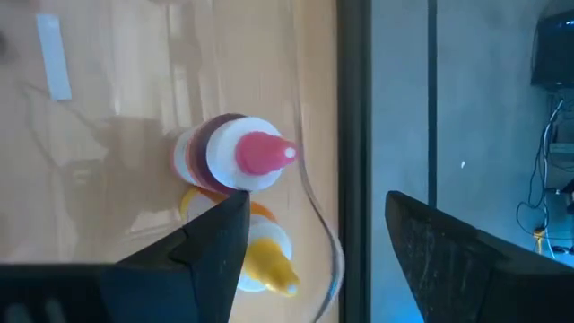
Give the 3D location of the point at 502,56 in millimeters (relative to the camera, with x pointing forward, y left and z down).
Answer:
(1173, -884, -426)

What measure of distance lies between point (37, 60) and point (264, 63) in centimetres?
12.0

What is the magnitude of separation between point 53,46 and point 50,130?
0.042 metres

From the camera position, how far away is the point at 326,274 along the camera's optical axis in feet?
0.726

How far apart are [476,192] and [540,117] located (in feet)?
1.865

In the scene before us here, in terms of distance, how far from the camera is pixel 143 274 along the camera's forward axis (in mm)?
44

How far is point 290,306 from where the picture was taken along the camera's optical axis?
205mm

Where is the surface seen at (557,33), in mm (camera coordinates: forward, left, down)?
(1342, -1262, -594)

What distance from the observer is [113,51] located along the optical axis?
0.506ft

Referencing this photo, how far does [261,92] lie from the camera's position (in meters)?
0.192

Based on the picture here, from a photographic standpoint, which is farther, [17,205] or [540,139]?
[540,139]

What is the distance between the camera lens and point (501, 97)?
46.78 inches

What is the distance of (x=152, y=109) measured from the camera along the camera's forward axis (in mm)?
164

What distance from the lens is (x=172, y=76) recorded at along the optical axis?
16.8cm

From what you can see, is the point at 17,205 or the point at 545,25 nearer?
the point at 17,205

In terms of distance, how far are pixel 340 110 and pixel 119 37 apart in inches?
5.85

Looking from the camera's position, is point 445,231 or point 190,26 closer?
point 445,231

